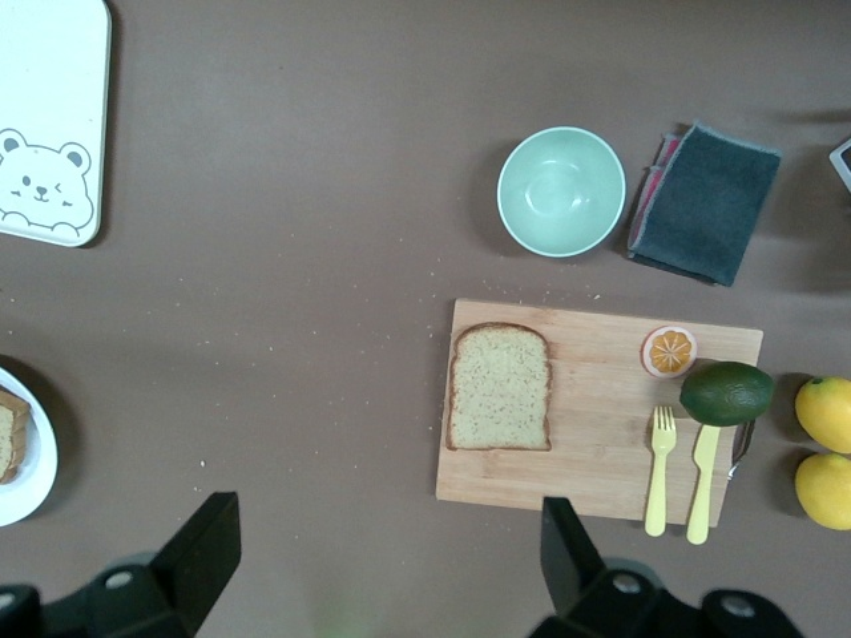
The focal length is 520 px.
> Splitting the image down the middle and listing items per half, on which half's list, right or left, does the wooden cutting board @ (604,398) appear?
right
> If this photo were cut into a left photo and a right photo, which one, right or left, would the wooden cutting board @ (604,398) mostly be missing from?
left
